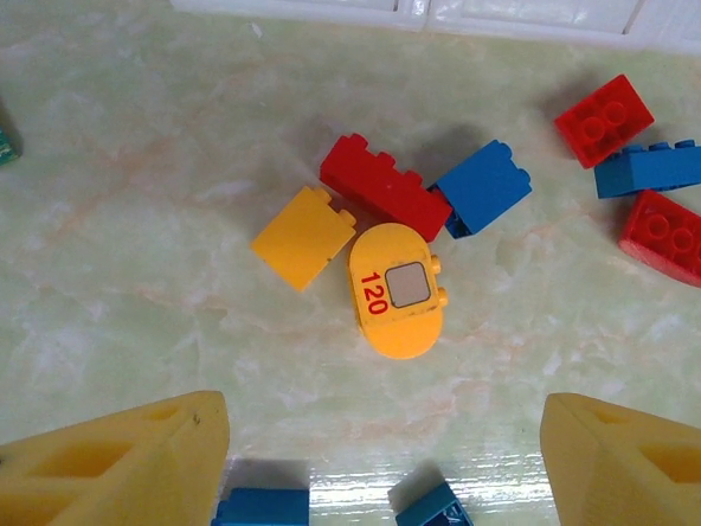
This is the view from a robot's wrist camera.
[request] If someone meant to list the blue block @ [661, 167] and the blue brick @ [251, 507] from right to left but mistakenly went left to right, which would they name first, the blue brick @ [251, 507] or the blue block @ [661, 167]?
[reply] the blue brick
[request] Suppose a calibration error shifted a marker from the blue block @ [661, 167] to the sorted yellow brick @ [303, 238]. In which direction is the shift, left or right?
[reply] left
